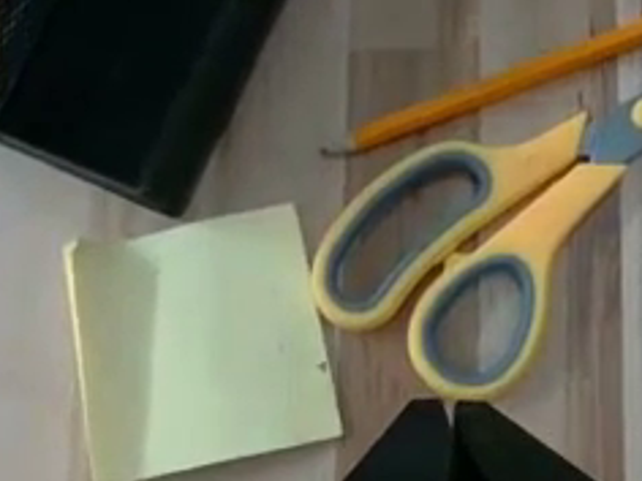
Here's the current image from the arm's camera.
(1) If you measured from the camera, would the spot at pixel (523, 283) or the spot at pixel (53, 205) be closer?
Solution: the spot at pixel (523, 283)
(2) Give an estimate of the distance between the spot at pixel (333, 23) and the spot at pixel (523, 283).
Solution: 109 mm
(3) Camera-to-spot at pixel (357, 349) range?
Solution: 275 mm
